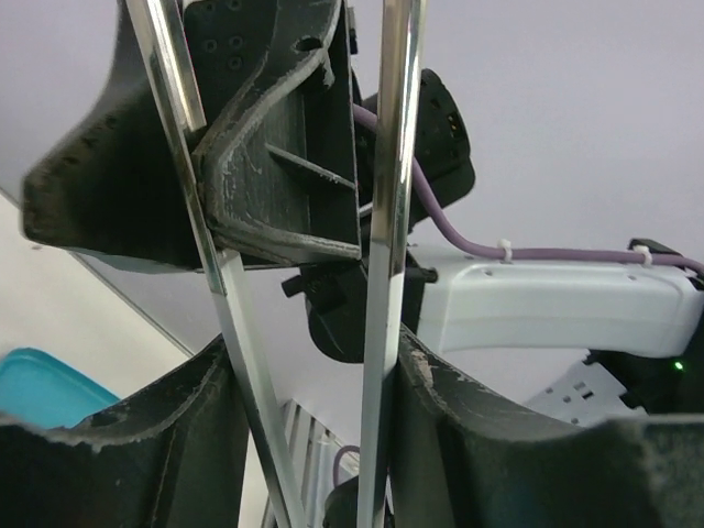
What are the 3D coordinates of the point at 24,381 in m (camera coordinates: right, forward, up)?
(-0.270, 0.372, -0.097)

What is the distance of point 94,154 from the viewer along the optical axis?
0.106 meters

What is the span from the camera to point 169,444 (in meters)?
0.059

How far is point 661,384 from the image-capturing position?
328 mm

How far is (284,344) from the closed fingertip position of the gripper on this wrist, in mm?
544

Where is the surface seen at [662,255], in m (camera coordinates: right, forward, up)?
(0.208, 0.331, 0.006)

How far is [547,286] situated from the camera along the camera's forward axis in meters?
0.291

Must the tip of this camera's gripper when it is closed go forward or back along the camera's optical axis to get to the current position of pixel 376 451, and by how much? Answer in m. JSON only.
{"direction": "back", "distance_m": 0.034}

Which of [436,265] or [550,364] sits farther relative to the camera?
[550,364]

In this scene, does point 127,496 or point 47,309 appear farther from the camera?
point 47,309

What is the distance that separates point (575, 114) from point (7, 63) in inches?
28.14

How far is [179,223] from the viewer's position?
0.473 feet

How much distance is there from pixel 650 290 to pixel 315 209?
9.72 inches

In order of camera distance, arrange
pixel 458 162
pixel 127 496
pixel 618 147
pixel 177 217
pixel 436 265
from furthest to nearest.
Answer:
pixel 618 147 → pixel 436 265 → pixel 458 162 → pixel 177 217 → pixel 127 496

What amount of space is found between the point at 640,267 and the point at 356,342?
0.198 metres

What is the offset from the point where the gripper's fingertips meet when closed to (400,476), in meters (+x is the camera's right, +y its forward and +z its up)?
(0.022, -0.046, -0.027)

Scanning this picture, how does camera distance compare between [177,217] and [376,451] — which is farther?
[177,217]

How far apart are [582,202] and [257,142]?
61.5cm

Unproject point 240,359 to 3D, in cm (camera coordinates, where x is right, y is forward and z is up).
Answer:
(-2.5, 10.4, -2.1)

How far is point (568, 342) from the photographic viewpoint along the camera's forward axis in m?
0.308

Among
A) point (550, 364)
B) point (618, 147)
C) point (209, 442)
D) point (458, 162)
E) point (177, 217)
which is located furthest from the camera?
point (550, 364)

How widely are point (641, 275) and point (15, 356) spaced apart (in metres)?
0.474

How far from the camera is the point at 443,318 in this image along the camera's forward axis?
279 millimetres

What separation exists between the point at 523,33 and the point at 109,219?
0.590 metres

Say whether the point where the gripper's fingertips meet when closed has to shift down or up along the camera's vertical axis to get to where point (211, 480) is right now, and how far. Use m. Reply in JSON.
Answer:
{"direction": "down", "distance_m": 0.018}

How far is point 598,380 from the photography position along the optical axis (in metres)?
0.356

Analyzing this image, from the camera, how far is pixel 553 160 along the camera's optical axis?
613mm
